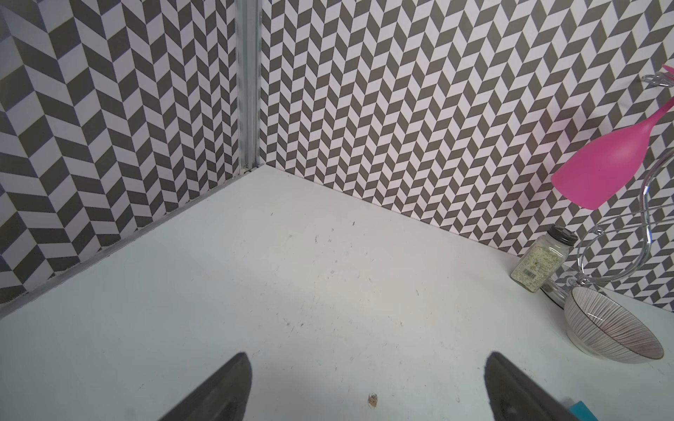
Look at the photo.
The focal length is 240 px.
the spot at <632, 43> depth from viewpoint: 37 centimeters.
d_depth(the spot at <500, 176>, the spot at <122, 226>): 15 centimeters.
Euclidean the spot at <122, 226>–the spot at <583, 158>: 69 centimeters.
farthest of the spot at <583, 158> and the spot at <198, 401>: The spot at <583, 158>.
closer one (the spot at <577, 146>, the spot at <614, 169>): The spot at <614, 169>.
